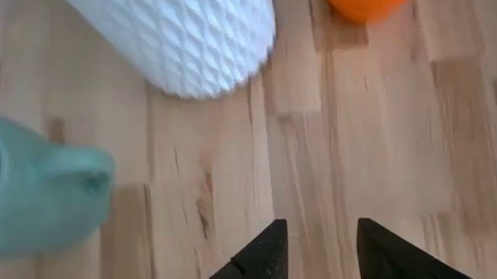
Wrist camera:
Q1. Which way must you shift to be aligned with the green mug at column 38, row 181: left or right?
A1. Left.

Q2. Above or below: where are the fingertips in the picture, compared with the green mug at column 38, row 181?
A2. Below.

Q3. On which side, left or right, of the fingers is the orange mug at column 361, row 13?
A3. Right.

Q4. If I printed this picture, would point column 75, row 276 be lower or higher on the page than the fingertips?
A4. Lower.

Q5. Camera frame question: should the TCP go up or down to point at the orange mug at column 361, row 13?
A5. Up.

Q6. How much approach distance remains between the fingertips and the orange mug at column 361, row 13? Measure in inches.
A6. 7.1 inches.

